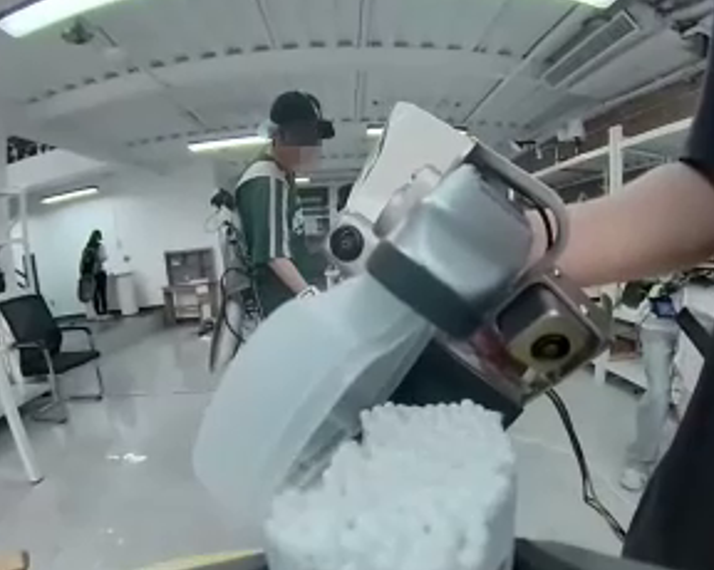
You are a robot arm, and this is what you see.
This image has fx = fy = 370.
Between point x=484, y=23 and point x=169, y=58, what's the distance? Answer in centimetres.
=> approx. 268.4 centimetres
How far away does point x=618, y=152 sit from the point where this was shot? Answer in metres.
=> approx. 2.458 metres
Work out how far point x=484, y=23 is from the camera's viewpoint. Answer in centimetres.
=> approx. 276.9 centimetres
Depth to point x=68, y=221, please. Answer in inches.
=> approx. 199.1 inches
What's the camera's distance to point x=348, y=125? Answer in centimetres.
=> approx. 543.0 centimetres
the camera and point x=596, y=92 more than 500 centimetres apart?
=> nope
